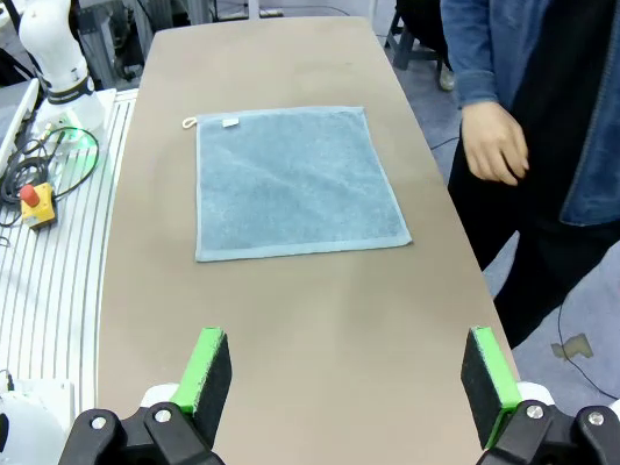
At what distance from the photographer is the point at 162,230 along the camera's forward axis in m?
0.67

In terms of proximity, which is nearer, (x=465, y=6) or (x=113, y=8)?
(x=465, y=6)

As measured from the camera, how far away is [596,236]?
2.025 ft

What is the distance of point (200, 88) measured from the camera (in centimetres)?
88.1

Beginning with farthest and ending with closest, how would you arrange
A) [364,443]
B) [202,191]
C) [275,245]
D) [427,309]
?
[202,191] > [275,245] > [427,309] > [364,443]

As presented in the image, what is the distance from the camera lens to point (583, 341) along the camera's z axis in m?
1.46

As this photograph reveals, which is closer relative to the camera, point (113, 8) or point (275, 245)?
point (275, 245)

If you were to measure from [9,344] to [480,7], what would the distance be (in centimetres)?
106.6

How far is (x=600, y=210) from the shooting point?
55.2 centimetres

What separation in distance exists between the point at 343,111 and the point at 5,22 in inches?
93.25

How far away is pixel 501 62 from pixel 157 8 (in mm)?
2313

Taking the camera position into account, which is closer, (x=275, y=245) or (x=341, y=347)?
(x=341, y=347)

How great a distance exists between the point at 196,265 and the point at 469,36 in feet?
1.85

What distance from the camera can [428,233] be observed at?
2.230 ft

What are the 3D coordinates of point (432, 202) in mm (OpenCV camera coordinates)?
(213, -52, 716)

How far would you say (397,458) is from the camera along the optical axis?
0.48 m

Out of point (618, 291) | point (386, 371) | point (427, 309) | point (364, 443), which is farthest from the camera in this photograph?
point (618, 291)

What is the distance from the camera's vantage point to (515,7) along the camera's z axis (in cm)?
47.5

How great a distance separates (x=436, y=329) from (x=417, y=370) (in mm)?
71

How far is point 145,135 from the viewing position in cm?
79.6

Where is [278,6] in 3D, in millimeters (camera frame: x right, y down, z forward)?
(-260, -1735, 2922)

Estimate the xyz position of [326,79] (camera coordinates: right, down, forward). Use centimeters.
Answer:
(3.4, -34.4, 90.8)

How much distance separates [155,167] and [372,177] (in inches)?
15.82
